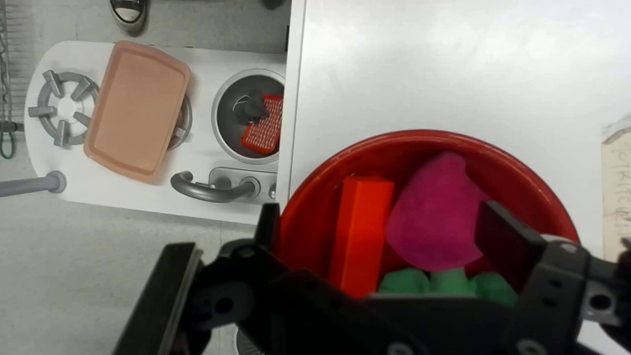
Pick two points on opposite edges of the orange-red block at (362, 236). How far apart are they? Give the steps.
Actual size: about 3.1 cm
Endpoints: (336, 232), (385, 240)
Size in pixels = sqrt((385 - 336)^2 + (240 - 232)^2) = 50 px
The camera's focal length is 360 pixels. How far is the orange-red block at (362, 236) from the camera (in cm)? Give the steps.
Depth = focal length * actual size / size in pixels = 360 * 3.1 / 50 = 22.3 cm
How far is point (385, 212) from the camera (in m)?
0.219
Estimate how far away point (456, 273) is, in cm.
21.9
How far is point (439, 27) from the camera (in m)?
0.230
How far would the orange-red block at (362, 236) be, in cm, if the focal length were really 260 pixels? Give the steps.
Depth = focal length * actual size / size in pixels = 260 * 3.1 / 50 = 16.1 cm
